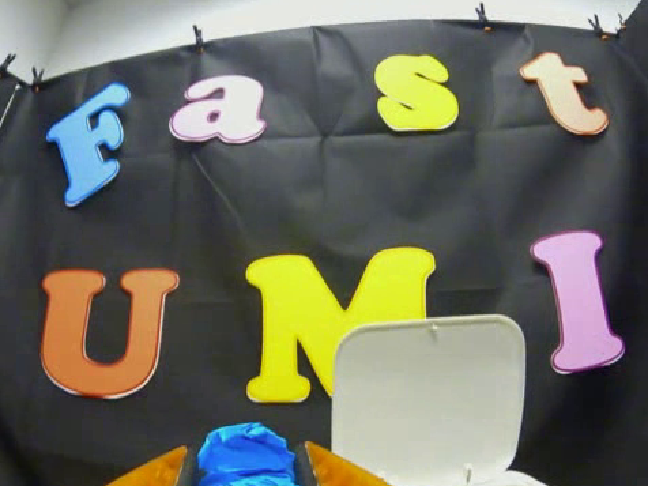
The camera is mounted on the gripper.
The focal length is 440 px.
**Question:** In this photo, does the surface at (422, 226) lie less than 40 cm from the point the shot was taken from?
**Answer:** No

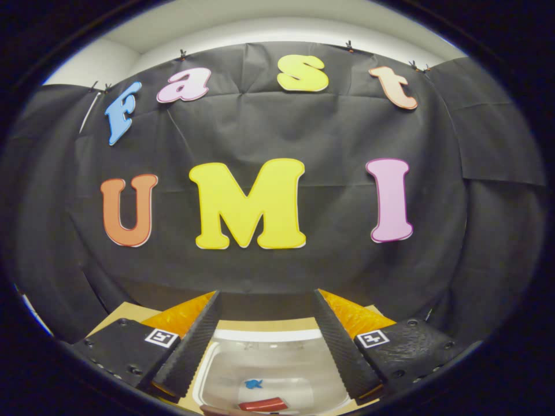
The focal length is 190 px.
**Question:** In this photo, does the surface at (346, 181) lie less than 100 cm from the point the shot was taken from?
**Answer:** Yes

